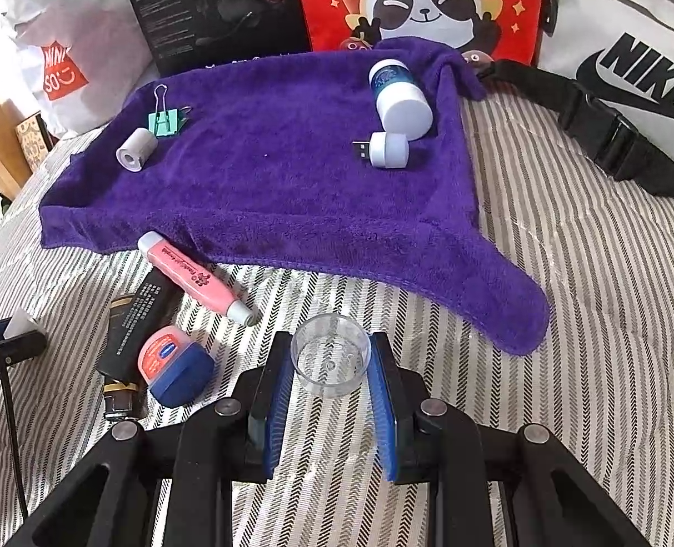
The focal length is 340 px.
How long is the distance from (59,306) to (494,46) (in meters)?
0.440

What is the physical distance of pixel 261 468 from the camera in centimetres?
6.4

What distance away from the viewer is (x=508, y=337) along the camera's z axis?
13.8 cm

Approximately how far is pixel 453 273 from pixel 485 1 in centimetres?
25.9

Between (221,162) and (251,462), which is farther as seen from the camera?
(221,162)

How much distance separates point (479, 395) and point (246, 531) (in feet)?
0.393

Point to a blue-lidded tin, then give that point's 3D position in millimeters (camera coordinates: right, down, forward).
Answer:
(174,367), at (-75, 45, 143)

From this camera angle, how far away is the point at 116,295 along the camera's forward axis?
19.8 cm

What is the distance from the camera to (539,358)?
138 millimetres

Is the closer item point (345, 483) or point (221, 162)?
point (345, 483)

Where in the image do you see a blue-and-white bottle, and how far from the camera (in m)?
(399, 100), 0.200 m

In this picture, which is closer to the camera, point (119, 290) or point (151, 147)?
point (119, 290)

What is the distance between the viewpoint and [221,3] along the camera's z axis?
10.29 inches

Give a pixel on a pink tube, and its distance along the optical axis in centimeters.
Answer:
[194,275], 17.4 centimeters

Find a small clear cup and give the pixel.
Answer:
(331, 354)

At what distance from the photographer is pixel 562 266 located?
0.532 ft

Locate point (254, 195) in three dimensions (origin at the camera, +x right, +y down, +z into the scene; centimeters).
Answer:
(-5.4, -5.1, 21.8)

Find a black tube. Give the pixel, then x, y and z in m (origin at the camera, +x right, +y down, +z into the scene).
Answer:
(138, 322), at (-0.108, 0.028, 0.163)

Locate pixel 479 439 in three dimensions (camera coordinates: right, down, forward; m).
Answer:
(0.031, 0.037, 0.065)

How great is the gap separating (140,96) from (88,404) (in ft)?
1.054

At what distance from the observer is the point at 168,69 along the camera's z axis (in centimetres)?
33.8

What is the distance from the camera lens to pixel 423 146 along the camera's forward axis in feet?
0.724

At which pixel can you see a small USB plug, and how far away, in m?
(388, 149), 0.197 m
